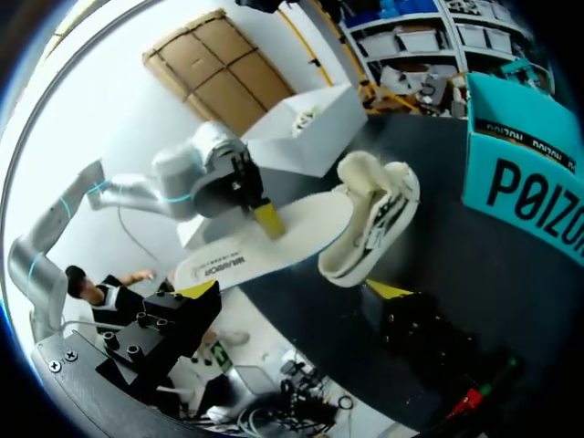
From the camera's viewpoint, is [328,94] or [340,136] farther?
[328,94]

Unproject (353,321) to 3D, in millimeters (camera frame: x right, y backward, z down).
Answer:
(96, -259, 165)

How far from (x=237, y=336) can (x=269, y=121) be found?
1.351 meters

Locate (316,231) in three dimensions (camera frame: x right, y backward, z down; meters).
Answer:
(0.028, -0.220, 0.017)

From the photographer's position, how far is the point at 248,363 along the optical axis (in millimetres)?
1036

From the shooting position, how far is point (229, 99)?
1229mm

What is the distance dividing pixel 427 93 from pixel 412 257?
5.659ft

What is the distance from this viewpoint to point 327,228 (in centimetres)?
22.0

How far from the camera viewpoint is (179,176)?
31.5cm

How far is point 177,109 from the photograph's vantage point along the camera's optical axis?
1.126 m

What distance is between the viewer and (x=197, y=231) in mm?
1159

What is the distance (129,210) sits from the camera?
1114 mm

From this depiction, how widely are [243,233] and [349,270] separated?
16.6 cm

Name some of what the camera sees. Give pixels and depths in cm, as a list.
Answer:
- shoe (375,213): 23.8 cm
- insole (265,246): 21.7 cm

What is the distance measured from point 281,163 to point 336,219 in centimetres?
42.1

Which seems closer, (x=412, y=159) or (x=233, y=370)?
(x=412, y=159)

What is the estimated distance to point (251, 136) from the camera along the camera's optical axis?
27.51 inches

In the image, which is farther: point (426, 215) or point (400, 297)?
point (426, 215)
